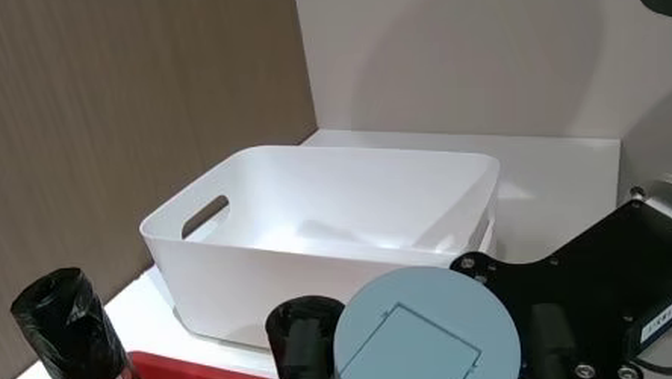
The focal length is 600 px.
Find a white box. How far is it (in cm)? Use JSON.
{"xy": [317, 219], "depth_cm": 68.3}
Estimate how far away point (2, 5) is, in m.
0.507
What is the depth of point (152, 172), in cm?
67.7
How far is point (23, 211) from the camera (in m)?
0.533
